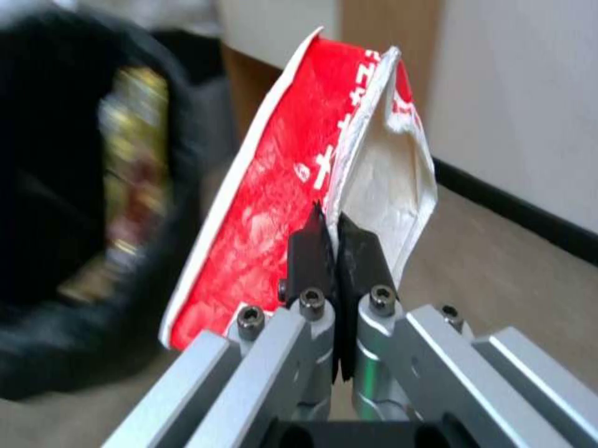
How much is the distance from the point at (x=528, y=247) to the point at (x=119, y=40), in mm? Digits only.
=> 790
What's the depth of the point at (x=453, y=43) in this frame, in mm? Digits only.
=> 665
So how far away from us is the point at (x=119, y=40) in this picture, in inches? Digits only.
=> 13.1
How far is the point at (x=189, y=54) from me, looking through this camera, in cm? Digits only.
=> 78.4
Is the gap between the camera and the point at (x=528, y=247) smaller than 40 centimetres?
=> nope
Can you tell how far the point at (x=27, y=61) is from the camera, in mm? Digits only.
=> 322
